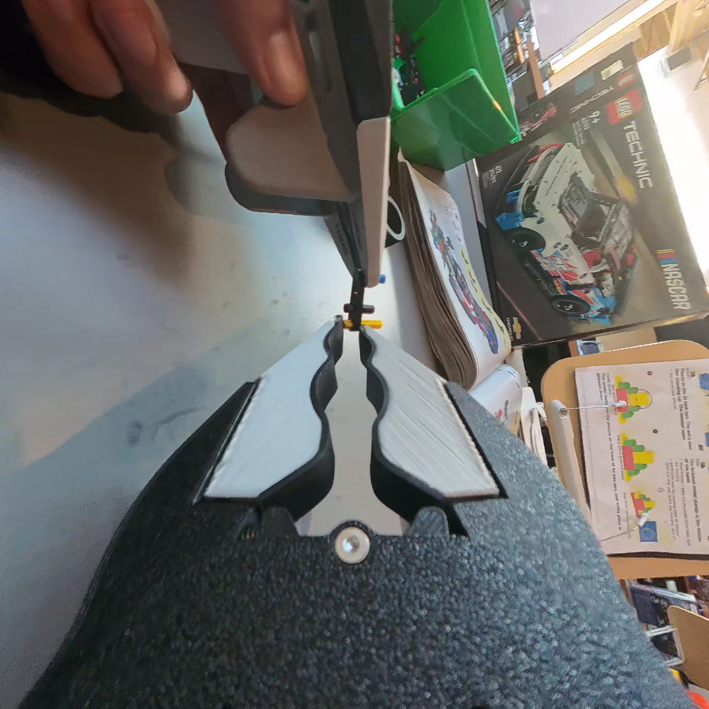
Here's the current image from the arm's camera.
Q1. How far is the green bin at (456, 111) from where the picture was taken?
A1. roughly 10in

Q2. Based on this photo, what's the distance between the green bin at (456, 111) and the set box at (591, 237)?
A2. roughly 16in

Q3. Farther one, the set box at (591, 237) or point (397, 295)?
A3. the set box at (591, 237)

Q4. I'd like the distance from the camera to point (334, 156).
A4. roughly 4in

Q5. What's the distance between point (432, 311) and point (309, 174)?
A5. roughly 8in

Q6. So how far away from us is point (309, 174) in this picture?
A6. roughly 4in

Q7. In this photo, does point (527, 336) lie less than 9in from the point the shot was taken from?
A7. nope

